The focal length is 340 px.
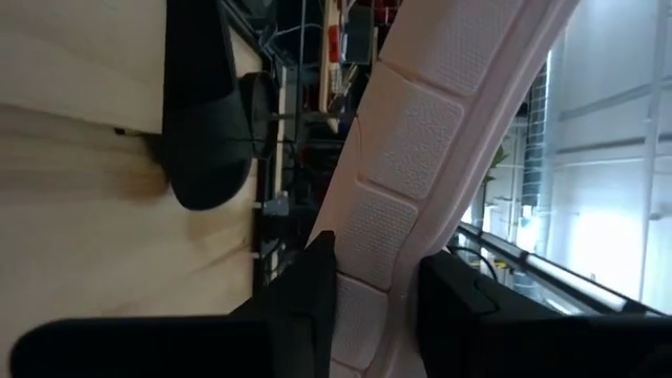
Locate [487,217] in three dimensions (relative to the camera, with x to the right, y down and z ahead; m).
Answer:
(2.019, 0.346, 4.587)

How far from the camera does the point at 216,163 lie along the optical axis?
1.228ft

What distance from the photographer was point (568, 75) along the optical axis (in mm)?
3518

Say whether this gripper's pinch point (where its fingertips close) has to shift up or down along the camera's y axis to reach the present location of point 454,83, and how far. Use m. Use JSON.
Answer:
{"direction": "up", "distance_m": 0.046}

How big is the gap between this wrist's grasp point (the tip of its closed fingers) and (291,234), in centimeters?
67.3

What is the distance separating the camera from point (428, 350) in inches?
3.22

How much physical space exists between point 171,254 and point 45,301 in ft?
0.56

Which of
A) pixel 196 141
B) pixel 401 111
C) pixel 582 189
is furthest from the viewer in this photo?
pixel 582 189

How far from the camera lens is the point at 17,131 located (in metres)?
0.24

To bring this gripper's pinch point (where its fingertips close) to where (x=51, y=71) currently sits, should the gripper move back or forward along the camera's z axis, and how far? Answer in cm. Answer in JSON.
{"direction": "forward", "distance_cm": 10.6}

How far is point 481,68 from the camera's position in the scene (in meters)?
0.08

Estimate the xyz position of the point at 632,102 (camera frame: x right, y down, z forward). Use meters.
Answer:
(2.372, -0.726, 2.711)

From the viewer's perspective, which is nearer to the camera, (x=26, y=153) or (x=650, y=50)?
(x=26, y=153)

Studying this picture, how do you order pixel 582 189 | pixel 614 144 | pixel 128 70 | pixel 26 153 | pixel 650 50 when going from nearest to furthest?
pixel 26 153 → pixel 128 70 → pixel 650 50 → pixel 614 144 → pixel 582 189

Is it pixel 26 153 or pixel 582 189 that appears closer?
pixel 26 153

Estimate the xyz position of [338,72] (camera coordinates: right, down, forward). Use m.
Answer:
(0.000, -0.787, 2.238)

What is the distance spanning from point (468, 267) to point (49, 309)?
0.33 metres

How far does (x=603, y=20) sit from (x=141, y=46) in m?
4.02

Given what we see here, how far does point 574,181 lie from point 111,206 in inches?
157.92

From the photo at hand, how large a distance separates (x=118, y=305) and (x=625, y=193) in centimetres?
354.8

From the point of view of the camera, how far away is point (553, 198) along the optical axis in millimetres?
3687

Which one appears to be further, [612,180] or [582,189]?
[582,189]

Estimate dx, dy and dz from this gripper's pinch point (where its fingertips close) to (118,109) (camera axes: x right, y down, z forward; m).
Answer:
(-0.189, -0.086, 0.163)

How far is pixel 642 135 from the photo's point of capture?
2.62 metres

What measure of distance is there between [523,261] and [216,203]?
3.18 meters

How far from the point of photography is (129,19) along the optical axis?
0.914 ft

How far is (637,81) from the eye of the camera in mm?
2653
